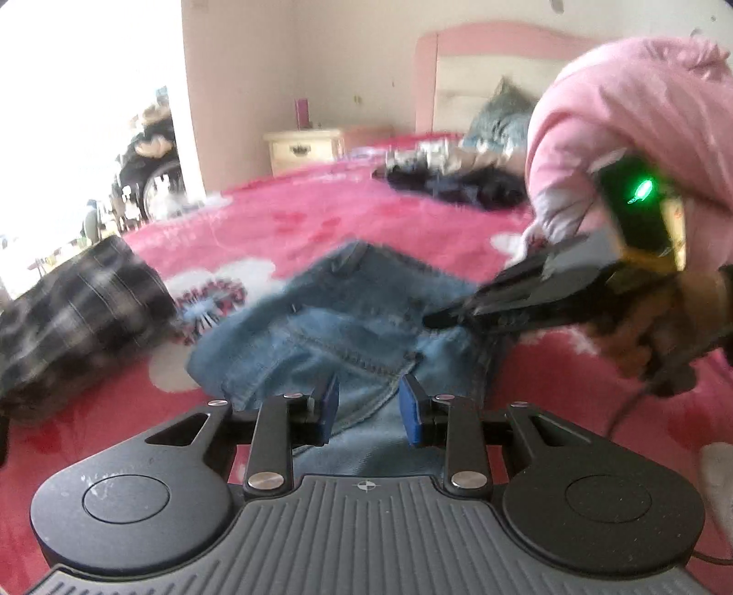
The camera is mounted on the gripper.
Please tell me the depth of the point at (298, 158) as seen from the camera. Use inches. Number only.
61.8

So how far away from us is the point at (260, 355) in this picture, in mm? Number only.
235

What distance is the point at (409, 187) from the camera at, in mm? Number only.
713

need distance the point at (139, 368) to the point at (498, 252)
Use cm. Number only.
46.9

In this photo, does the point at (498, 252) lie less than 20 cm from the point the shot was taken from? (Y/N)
N

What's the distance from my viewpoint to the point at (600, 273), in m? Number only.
0.153

